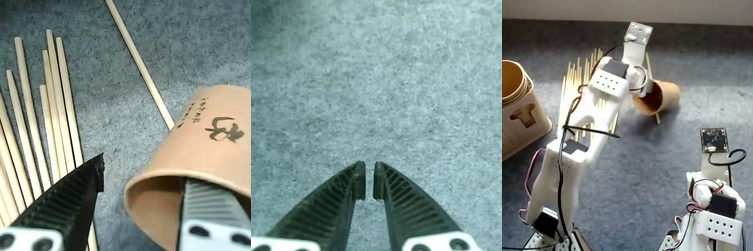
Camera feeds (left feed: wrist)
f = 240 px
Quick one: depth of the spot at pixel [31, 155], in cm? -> About 17.9 cm.
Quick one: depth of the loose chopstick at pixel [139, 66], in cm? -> About 18.8 cm.
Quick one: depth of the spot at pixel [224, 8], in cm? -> About 19.9 cm.
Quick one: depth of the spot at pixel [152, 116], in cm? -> About 18.8 cm.
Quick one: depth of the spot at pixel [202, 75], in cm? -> About 19.3 cm.
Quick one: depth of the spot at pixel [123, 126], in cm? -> About 18.6 cm.
